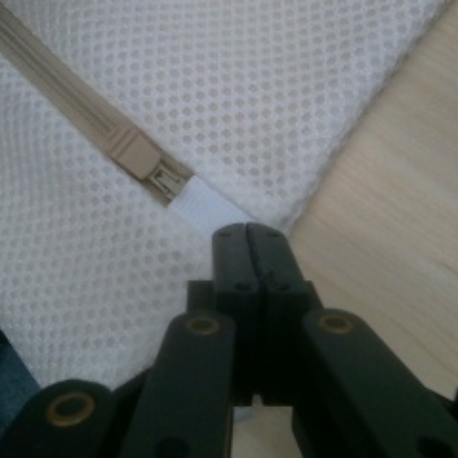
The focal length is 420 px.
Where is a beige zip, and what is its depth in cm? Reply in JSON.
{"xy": [102, 123], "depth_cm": 13.1}
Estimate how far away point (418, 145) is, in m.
0.12
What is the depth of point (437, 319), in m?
0.11
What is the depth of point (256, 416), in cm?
11.4
